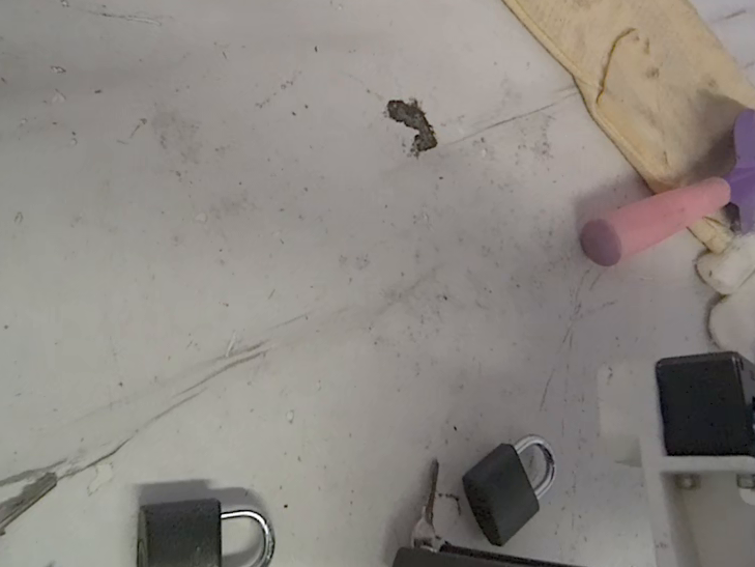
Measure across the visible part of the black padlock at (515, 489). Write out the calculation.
True span: about 3.6 cm
Opposite edges: (483, 457), (537, 511)
Apparent span = sqrt((537 - 483)^2 + (511 - 457)^2) = 76 px
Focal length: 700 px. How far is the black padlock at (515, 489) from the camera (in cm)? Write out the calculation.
Depth = focal length * true span / apparent span = 700 * 3.6 / 76 = 33.2 cm
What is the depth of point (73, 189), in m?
0.263
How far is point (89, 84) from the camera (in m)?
0.274
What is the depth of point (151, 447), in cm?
25.9
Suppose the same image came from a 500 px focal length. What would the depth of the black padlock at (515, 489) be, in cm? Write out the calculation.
Depth = focal length * true span / apparent span = 500 * 3.6 / 76 = 23.7 cm
